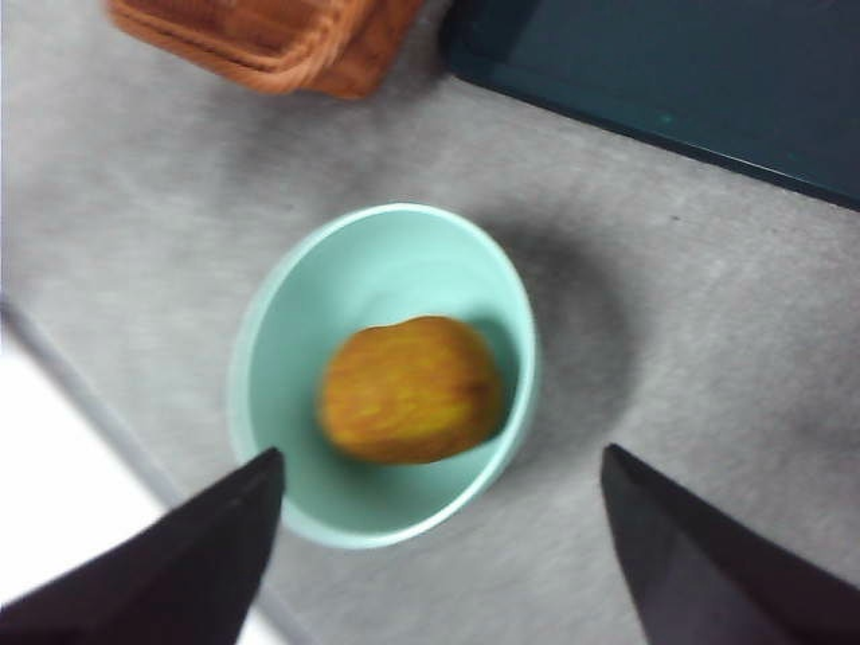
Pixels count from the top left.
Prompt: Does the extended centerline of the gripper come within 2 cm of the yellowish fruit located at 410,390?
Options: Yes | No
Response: No

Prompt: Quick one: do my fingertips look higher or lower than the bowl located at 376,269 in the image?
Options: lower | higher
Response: lower

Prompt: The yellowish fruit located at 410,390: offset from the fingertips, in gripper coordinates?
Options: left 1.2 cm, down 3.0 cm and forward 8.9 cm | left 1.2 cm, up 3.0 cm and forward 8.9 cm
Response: left 1.2 cm, down 3.0 cm and forward 8.9 cm

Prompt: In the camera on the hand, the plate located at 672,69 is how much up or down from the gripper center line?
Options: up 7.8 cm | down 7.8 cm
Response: up 7.8 cm

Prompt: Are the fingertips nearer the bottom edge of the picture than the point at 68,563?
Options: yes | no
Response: no

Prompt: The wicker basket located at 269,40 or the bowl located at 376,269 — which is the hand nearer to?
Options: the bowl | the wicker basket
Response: the bowl

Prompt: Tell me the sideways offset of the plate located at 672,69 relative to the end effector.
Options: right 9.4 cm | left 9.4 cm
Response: right 9.4 cm

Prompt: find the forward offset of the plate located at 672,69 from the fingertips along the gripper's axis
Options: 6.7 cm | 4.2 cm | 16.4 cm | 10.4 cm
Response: 16.4 cm

